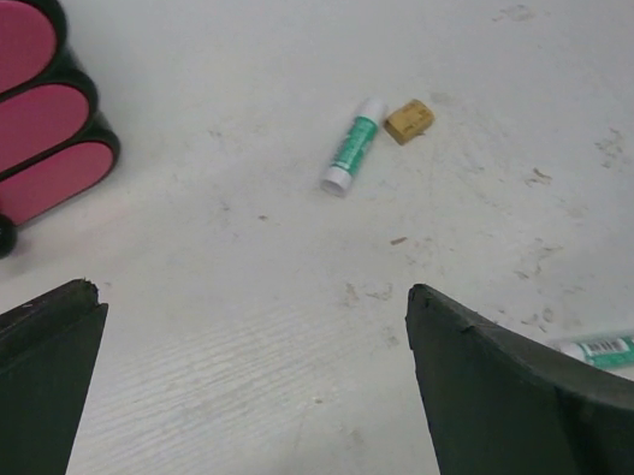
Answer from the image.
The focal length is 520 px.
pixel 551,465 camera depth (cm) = 7.5
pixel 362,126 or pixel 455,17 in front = pixel 362,126
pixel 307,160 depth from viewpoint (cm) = 39.1
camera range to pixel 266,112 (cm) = 40.1
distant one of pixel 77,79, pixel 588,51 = pixel 588,51
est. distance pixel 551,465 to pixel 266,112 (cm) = 35.8
